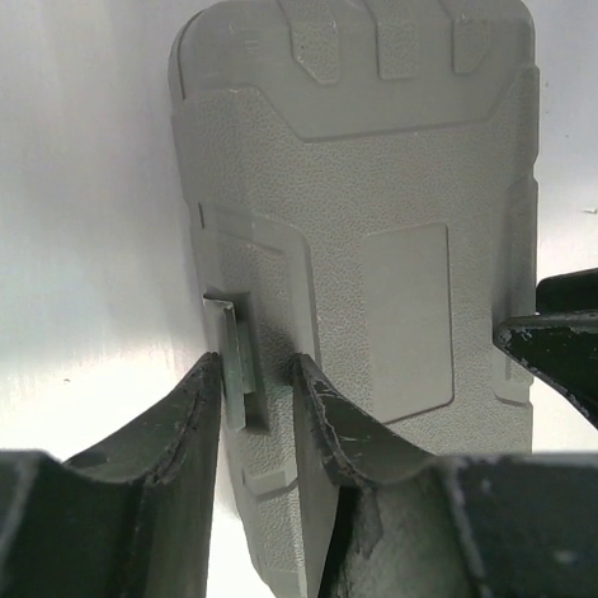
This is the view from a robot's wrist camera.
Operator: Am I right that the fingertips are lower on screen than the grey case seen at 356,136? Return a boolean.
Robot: True.
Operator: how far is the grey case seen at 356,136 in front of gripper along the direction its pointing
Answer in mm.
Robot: Around 46 millimetres.
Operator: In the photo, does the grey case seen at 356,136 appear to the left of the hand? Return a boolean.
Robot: False
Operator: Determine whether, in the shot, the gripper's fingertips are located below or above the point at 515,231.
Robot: Below.
